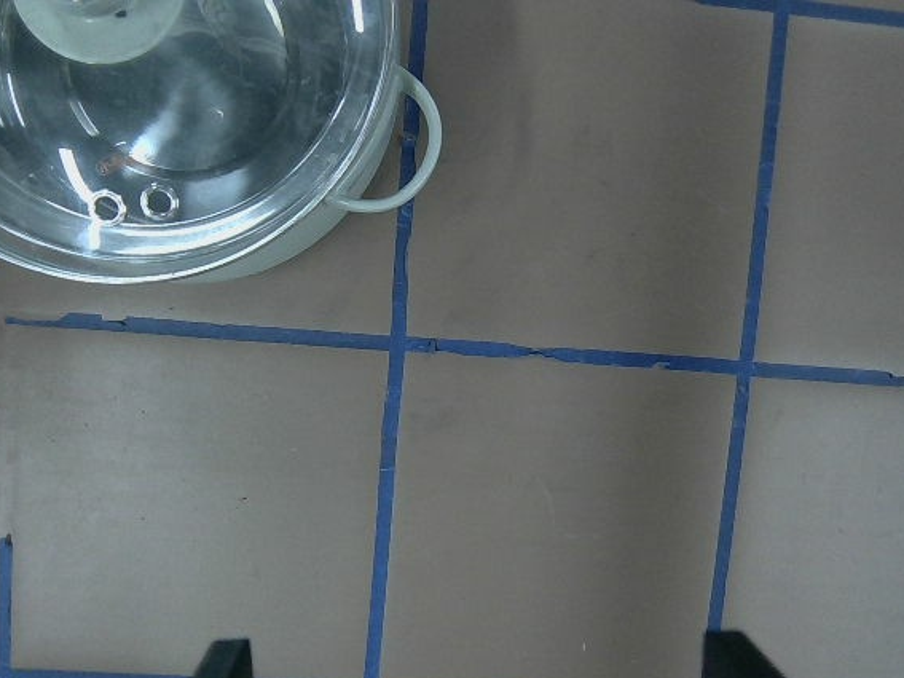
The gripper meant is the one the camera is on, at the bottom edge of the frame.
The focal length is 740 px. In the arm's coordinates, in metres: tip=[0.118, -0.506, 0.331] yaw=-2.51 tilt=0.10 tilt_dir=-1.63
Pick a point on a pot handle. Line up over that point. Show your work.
Pot handle: pixel (412, 86)
Where the gripper would land: (405, 454)
Error right in the image: about 0.003 m
Error up in the image: about 0.197 m
Image right, in the arm's axes = (cos(yaw), sin(yaw)) = (cos(-2.51), sin(-2.51)) = (-0.807, -0.590)
Image up, in the arm's axes = (-sin(yaw), cos(yaw)) = (0.590, -0.807)
Move = error right * image right + error up * image up = 0.003 * (-0.807, -0.590) + 0.197 * (0.590, -0.807) = (0.114, -0.161) m
Goal = tip + move = (0.118, -0.506) + (0.114, -0.161) = (0.232, -0.667) m
Distance to move = sqrt(0.114^2 + (-0.161)^2) = 0.197 m
Lined up already (within 0.02 m)? 0.197 >= 0.02, so no
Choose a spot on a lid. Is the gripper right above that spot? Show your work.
Lid: pixel (98, 139)
Where the gripper would land: (405, 454)
Error right in the image: about -0.172 m
Error up in the image: about 0.193 m
Image right, in the arm's axes = (cos(yaw), sin(yaw)) = (cos(-2.51), sin(-2.51)) = (-0.807, -0.590)
Image up, in the arm's axes = (-sin(yaw), cos(yaw)) = (0.590, -0.807)
Move = error right * image right + error up * image up = -0.172 * (-0.807, -0.590) + 0.193 * (0.590, -0.807) = (0.253, -0.054) m
Goal = tip + move = (0.118, -0.506) + (0.253, -0.054) = (0.371, -0.560) m
Distance to move = sqrt(0.253^2 + (-0.054)^2) = 0.259 m
Lined up (within 0.02 m)? 0.259 >= 0.02, so no
